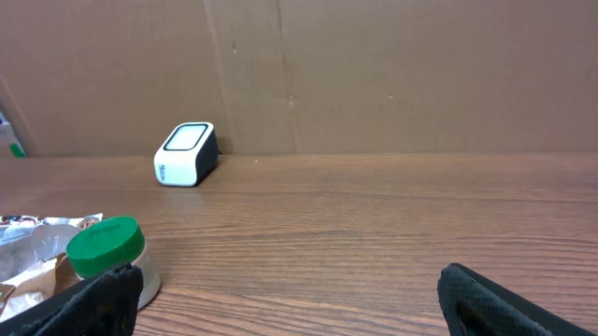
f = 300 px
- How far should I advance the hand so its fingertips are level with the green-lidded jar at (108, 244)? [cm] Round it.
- 16 cm along the approach axis.
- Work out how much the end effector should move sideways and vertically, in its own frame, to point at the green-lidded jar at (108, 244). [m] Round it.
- The gripper should go 0.18 m left and 0.12 m down.
